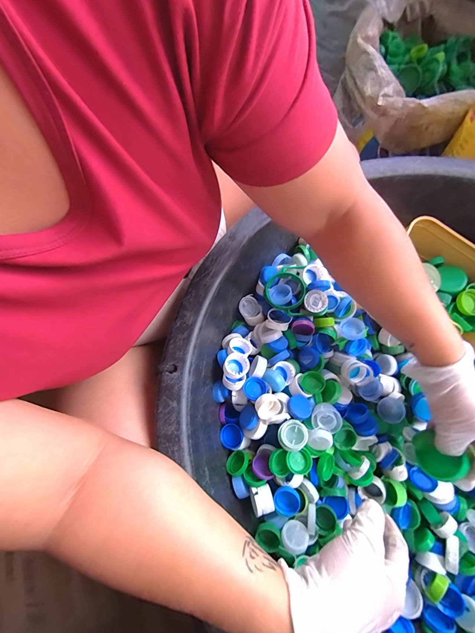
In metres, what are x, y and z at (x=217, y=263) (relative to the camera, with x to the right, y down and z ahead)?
(-0.025, -0.065, 0.338)

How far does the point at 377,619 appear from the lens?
202 millimetres

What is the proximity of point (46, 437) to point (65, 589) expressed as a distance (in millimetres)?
694

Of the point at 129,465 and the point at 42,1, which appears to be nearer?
the point at 42,1

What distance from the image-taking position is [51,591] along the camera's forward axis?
60.3cm

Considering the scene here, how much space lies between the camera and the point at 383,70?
51.5cm

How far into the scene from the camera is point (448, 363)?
0.871 feet

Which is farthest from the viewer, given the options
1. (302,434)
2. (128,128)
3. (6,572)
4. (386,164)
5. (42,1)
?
(6,572)

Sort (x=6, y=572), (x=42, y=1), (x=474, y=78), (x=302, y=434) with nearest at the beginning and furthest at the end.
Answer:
(x=42, y=1), (x=302, y=434), (x=474, y=78), (x=6, y=572)

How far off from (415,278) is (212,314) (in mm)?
219

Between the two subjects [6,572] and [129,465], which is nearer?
[129,465]

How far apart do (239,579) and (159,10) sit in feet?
1.086

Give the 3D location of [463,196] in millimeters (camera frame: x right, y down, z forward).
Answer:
(322, -171, 390)

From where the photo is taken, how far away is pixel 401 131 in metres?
0.519

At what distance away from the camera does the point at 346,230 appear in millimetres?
254

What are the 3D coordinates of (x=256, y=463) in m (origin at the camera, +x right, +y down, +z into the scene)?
(0.024, 0.188, 0.350)

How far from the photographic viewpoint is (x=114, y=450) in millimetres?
234

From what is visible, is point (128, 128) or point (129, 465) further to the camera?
point (129, 465)

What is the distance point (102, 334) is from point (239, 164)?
18.1 cm

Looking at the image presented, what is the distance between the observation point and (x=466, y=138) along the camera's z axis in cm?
46.1

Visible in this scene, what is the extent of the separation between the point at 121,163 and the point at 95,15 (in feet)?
0.184

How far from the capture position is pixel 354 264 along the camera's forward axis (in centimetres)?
27.2

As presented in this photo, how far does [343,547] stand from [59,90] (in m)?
0.348
